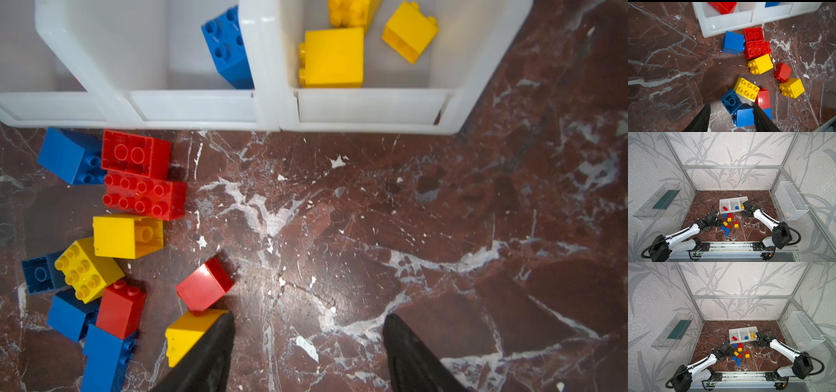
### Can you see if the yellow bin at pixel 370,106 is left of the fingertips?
No.

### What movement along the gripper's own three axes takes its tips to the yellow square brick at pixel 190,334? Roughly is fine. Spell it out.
Nine centimetres left, then nine centimetres down, then five centimetres forward.

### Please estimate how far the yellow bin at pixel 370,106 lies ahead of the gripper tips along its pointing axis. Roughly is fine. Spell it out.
Nine centimetres.

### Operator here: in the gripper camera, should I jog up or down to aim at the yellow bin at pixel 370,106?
Up.

